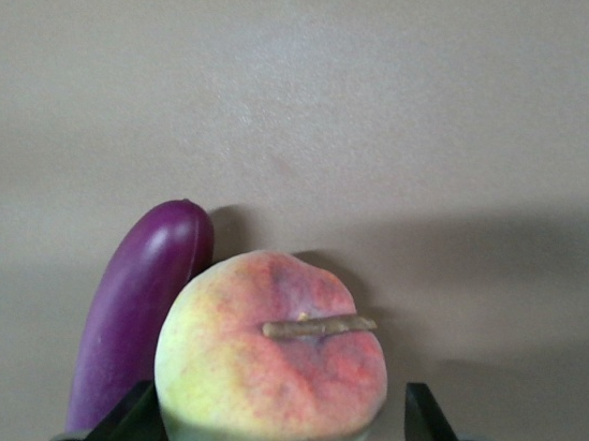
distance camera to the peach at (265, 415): 0.119 metres
